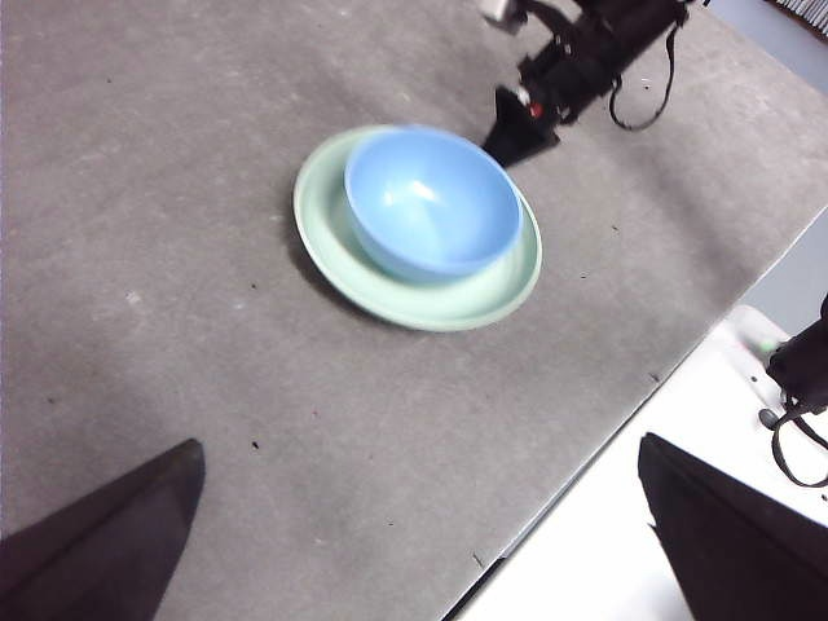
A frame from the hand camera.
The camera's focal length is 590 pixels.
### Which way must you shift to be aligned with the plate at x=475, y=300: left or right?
Easy: right.

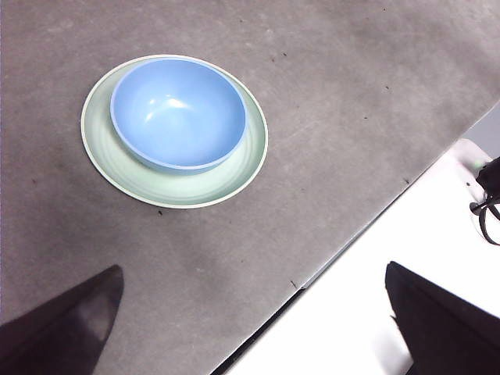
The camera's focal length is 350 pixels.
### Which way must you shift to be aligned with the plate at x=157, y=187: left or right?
Easy: left.

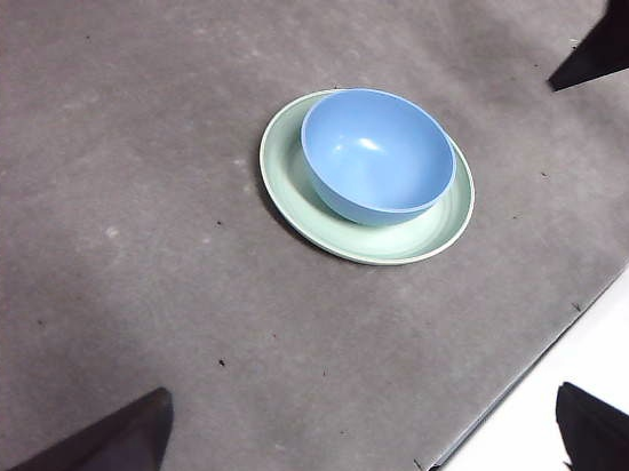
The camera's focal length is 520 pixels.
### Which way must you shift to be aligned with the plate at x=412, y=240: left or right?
Easy: right.

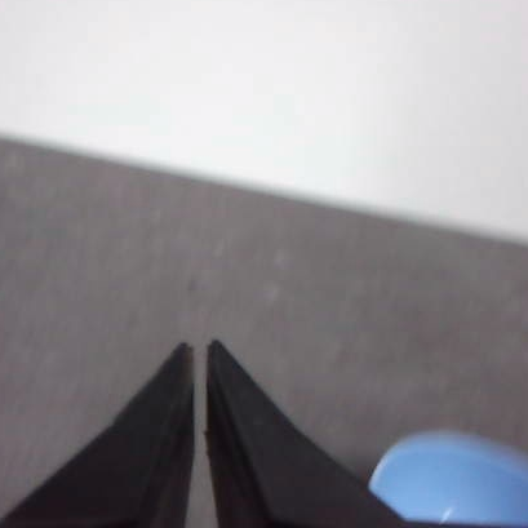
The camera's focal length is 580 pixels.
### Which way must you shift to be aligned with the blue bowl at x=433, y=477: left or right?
Easy: right.

